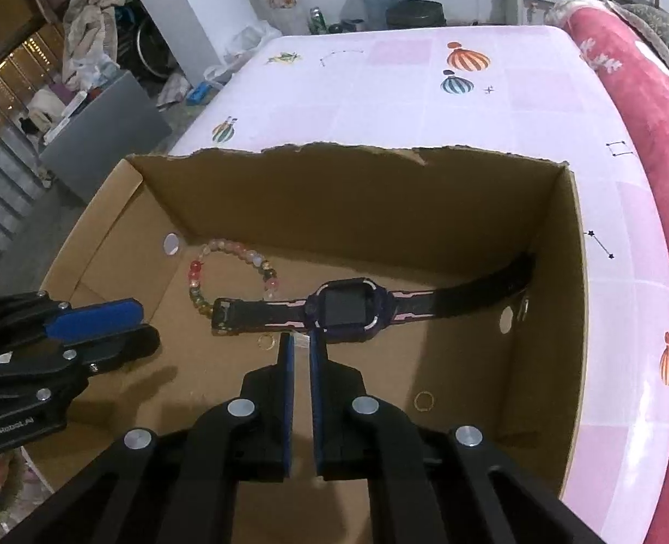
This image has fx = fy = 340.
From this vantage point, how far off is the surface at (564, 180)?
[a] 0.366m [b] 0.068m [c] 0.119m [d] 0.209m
[c]
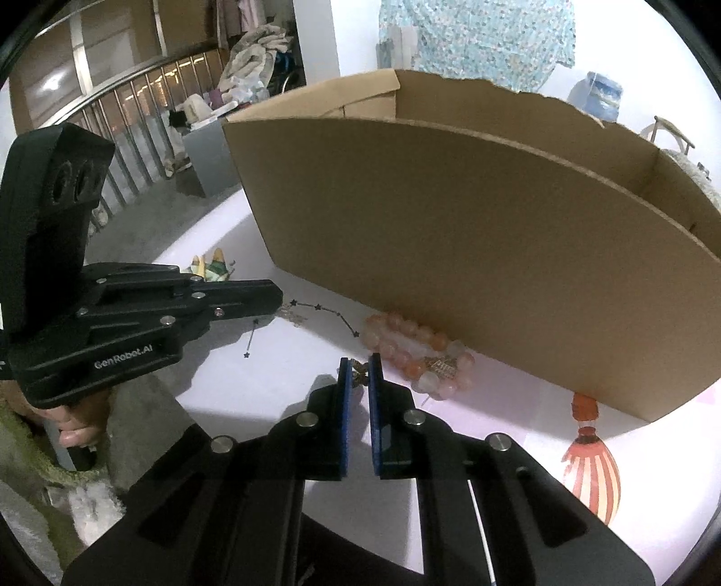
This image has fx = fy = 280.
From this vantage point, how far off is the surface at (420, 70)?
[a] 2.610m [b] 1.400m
[b]
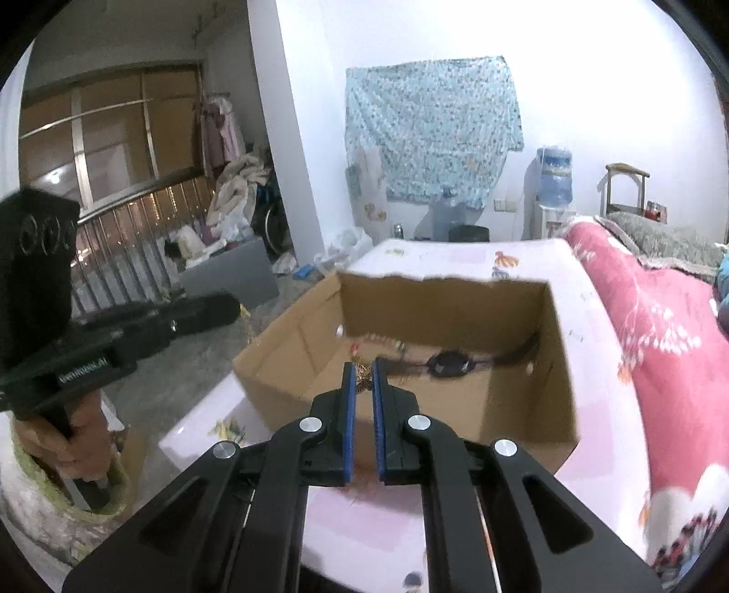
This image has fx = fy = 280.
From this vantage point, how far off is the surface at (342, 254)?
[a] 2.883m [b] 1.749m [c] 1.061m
[b]
